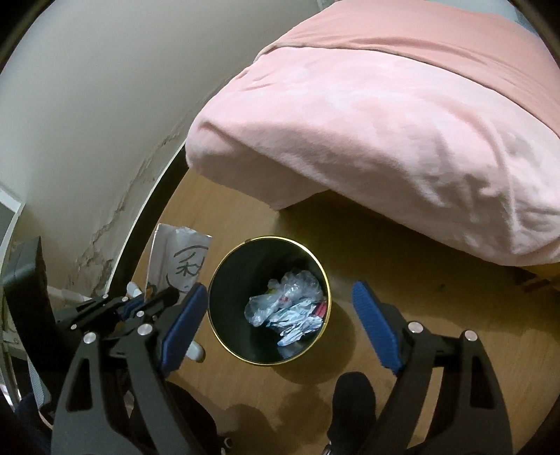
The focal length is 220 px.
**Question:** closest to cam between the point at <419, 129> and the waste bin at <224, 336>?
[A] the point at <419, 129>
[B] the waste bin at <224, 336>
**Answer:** [A] the point at <419, 129>

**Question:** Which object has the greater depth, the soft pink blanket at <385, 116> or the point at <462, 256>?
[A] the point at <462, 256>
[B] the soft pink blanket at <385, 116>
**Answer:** [A] the point at <462, 256>

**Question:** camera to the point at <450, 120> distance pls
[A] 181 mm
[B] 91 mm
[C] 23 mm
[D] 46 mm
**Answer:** [A] 181 mm

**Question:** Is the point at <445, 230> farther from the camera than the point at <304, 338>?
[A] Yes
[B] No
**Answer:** [B] No

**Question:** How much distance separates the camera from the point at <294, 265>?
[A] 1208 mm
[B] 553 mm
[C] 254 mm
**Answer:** [B] 553 mm

